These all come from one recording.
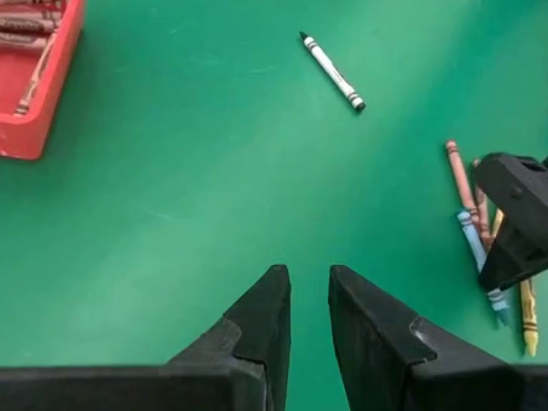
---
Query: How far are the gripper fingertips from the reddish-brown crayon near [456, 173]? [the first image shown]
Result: Roughly 27.6cm.
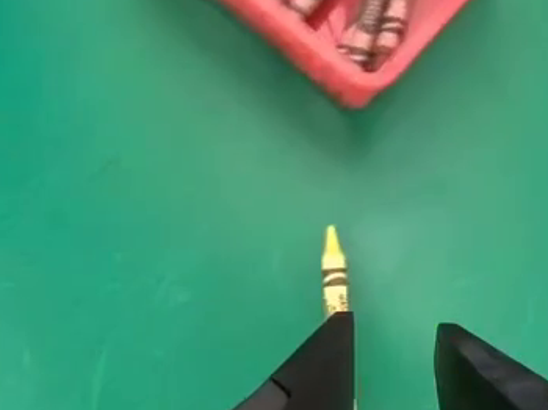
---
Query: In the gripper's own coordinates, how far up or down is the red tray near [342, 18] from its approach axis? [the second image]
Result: 7.4cm up.
